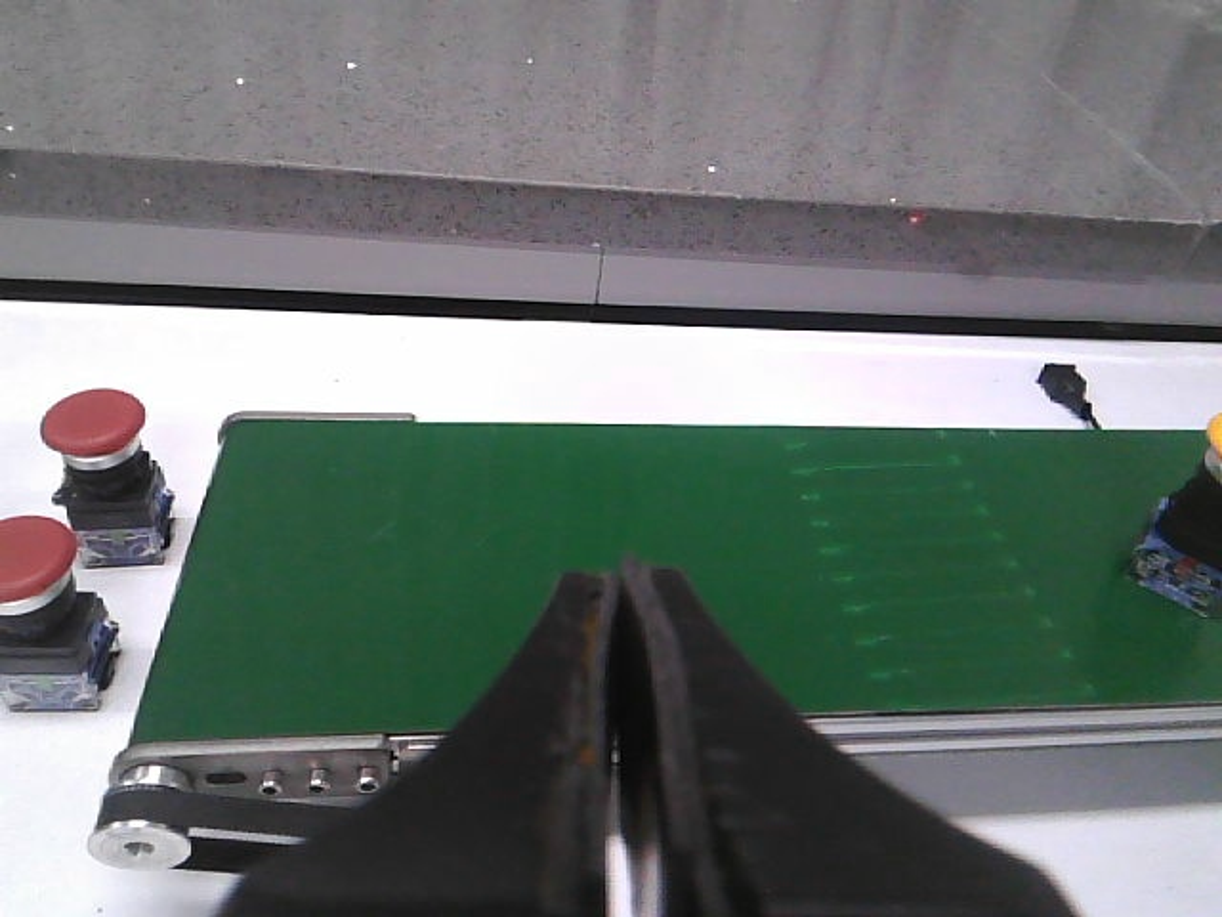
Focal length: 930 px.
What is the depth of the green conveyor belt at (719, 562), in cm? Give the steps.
Actual size ≈ 36.6 cm
Opposite edges: (182, 582), (1128, 547)
Size in the image = √((1128 - 182)² + (582 - 547)²) = 947 px
Distance from the camera = focal length · actual size / size in the image = 930 · 36.6 / 947 = 35.9 cm
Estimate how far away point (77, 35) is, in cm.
62.0
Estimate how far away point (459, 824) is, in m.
0.06
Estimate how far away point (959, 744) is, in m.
0.32
